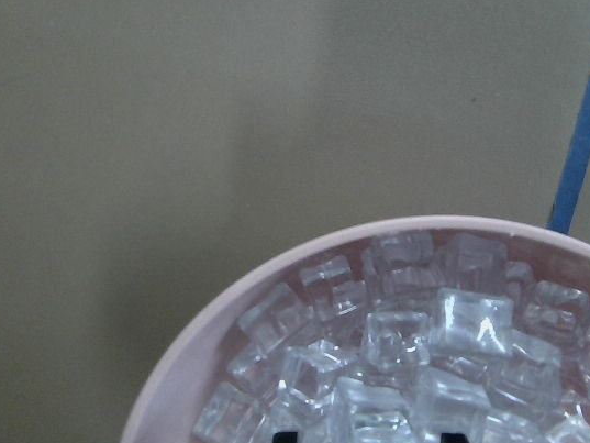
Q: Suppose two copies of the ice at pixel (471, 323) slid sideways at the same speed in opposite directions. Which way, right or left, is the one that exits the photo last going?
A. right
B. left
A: B. left
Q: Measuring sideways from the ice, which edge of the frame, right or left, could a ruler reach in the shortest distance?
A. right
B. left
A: A. right
